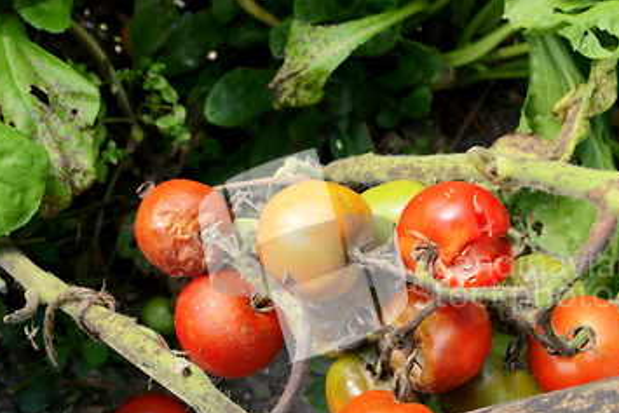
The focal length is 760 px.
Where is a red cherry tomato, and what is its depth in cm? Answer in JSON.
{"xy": [459, 234], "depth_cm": 24.3}
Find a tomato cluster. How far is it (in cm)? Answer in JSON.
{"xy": [405, 321], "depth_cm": 25.4}
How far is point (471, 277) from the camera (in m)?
0.245
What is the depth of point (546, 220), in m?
0.355
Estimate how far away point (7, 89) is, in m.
0.313
